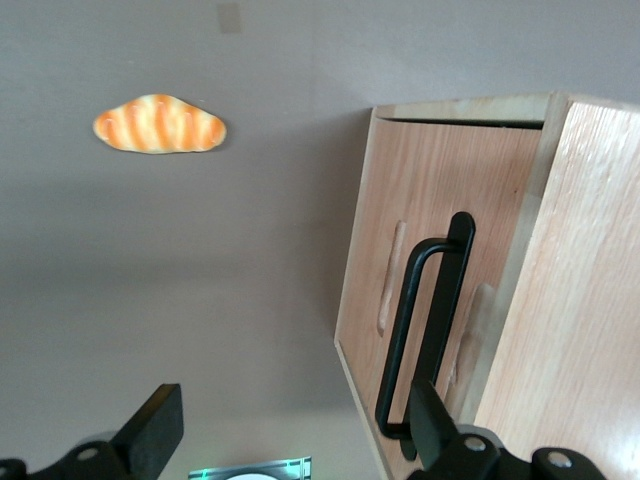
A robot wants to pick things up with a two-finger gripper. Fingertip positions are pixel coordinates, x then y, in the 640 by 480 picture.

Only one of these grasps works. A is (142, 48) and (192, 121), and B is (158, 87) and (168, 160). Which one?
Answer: B

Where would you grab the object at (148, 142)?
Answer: [[158, 86], [169, 161]]

